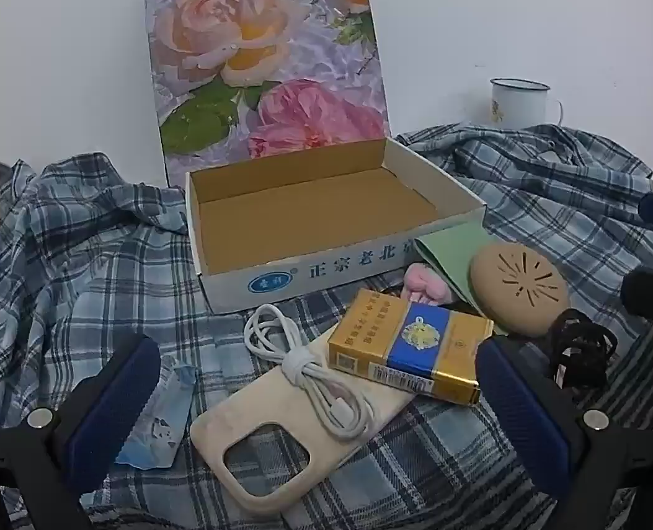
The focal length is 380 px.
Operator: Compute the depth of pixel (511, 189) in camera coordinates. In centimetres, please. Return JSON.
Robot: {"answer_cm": 37.5}
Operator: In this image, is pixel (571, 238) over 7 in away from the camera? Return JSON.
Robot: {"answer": true}
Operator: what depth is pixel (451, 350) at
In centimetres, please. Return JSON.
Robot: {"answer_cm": 19.4}
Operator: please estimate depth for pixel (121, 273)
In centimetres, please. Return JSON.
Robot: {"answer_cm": 29.5}
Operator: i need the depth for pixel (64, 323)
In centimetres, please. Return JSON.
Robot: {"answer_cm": 24.2}
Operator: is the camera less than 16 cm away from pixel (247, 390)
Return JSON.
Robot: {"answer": false}
